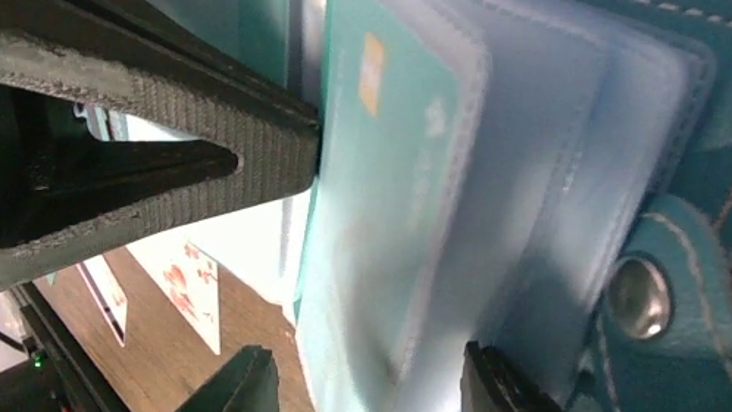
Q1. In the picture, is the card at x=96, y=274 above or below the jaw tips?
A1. Above.

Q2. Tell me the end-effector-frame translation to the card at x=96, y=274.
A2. Left by 15.2cm, down by 11.5cm and forward by 19.1cm.

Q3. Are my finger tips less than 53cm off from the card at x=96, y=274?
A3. Yes.

